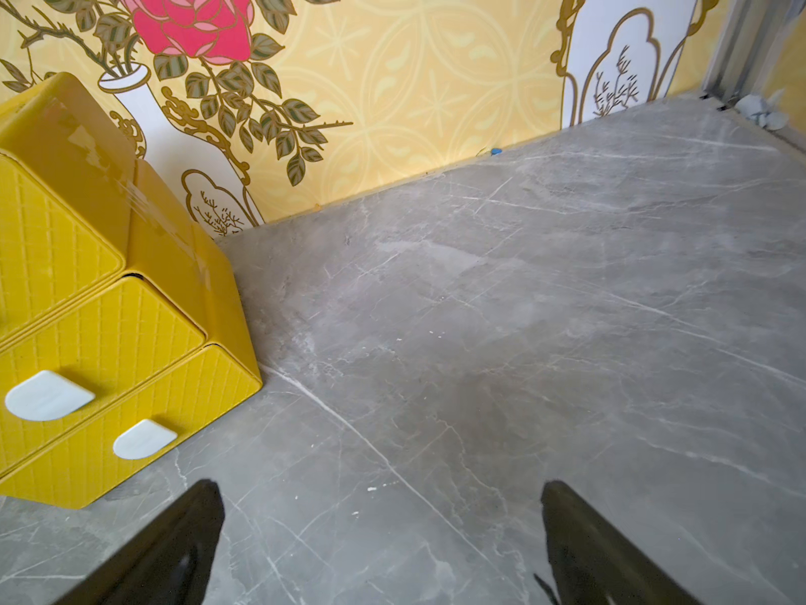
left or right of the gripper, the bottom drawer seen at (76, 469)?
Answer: Pretty sure it's left.
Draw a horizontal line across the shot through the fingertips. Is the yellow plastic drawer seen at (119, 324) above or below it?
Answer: In the shot, the yellow plastic drawer seen at (119, 324) is above the fingertips.
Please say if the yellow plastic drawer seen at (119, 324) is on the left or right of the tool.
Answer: For the yellow plastic drawer seen at (119, 324), it's left.
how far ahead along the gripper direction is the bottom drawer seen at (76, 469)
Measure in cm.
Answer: 12.2 cm forward.
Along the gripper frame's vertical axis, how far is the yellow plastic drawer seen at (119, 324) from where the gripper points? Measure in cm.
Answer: The TCP, moving up or down in the gripper's frame to center on the yellow plastic drawer seen at (119, 324), needs to go 2.1 cm down.
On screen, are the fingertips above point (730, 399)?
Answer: No.
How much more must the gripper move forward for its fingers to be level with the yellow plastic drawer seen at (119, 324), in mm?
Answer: About 129 mm along the axis.
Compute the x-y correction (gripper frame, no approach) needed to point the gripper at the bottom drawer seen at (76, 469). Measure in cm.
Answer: To center the bottom drawer seen at (76, 469) on the tool axis, the gripper moves 23.9 cm left and 14.1 cm down.
